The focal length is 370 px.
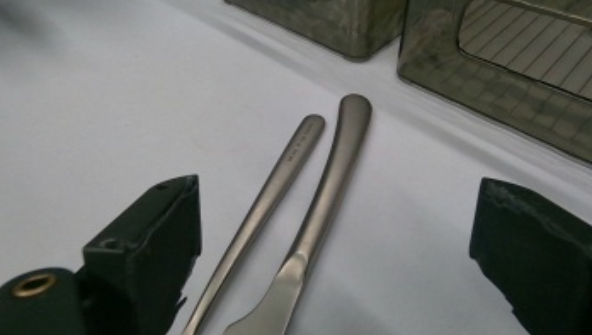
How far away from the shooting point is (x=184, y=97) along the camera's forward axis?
0.225 metres

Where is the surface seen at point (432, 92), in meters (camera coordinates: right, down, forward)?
(0.079, -0.043, 0.211)

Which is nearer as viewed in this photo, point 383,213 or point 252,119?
point 383,213

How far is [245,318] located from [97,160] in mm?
120

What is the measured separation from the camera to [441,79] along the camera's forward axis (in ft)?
0.658

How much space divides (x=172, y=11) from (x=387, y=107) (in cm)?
20.4

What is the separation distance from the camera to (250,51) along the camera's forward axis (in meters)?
0.253

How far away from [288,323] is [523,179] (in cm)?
12.4

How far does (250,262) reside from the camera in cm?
15.0

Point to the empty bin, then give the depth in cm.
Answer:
[552, 58], 22.6 cm

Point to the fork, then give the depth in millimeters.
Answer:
[264,203], 167 millimeters

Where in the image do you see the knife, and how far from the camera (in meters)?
(313, 220), 0.158 meters

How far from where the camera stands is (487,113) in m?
0.191

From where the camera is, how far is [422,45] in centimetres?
19.8

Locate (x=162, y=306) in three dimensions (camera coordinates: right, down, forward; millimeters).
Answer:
(-25, 27, 70)

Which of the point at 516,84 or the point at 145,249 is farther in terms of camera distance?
the point at 516,84

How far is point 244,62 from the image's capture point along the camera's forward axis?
24.6 centimetres

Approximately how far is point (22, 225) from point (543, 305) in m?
0.200

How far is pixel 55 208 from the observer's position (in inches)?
6.90

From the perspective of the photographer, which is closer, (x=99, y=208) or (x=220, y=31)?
(x=99, y=208)
